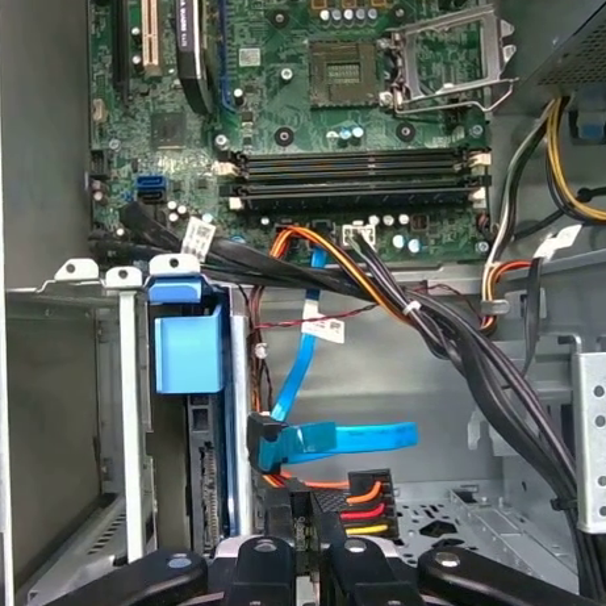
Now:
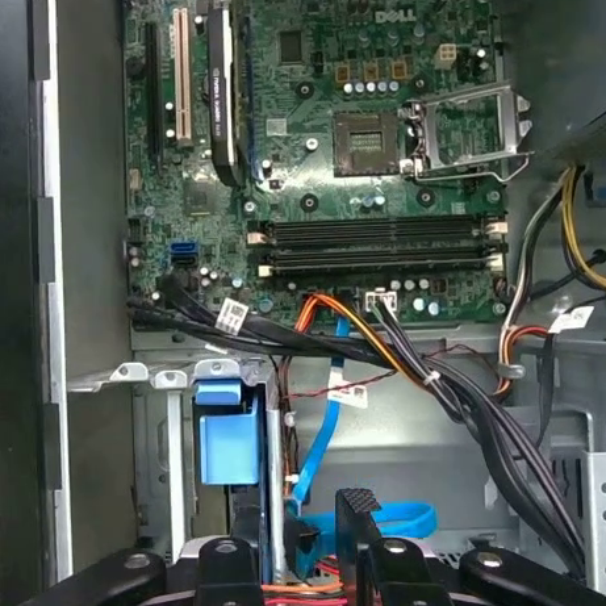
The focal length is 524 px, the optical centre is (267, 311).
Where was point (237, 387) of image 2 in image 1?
[197, 284]
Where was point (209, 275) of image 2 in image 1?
[177, 209]
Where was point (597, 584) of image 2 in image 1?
[589, 497]
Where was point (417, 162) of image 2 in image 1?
[396, 94]
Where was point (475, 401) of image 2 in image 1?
[458, 330]
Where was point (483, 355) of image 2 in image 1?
[466, 297]
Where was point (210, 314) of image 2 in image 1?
[176, 239]
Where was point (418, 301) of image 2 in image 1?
[398, 238]
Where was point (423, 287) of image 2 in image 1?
[403, 222]
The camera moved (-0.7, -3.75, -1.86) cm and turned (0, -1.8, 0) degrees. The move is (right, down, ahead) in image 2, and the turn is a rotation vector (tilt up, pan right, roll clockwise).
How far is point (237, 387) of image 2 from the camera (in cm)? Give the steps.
In image 1: (197, 284)
Lens distortion: small
Without the rotation = (197, 284) rotated by (0, 1.8, 0) degrees = (214, 284)
Shift in y = 284 - 387 = -103 px
Pixels from centre = 284 - 311 = -27 px
Depth = (focal length * move down - pixels from centre * move ahead) / shift = (524 * (-3.75) - (-27) * (-1.86)) / (-103) = (-1965 - 50.22) / (-103) = -2015.22 / (-103) = 19.6 cm
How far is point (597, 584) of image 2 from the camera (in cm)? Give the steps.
In image 1: (589, 497)
Lens distortion: small
Without the rotation = (589, 497) rotated by (0, 1.8, 0) degrees = (612, 501)
Shift in y = 501 - 584 = -83 px
Pixels from centre = 501 - 311 = 190 px
Depth = (focal length * move down - pixels from centre * move ahead) / shift = (524 * (-3.75) - 190 * (-1.86)) / (-83) = (-1965 - (-353.4)) / (-83) = -1611.6 / (-83) = 19.4 cm
